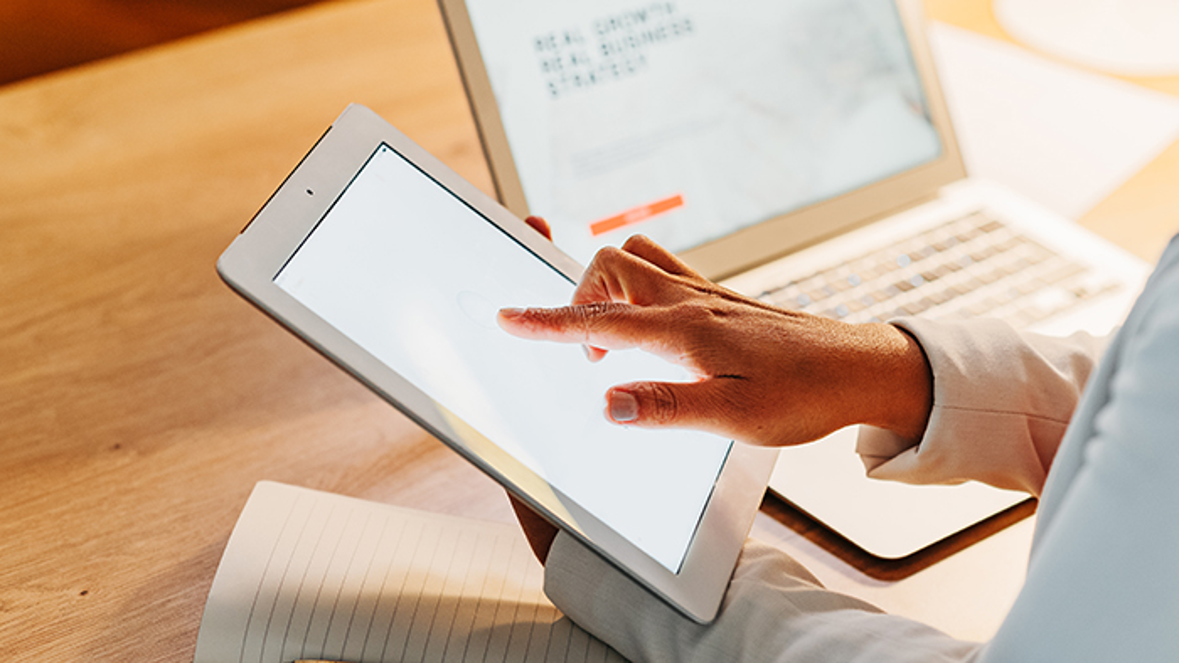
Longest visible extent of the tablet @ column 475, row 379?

about 225 mm

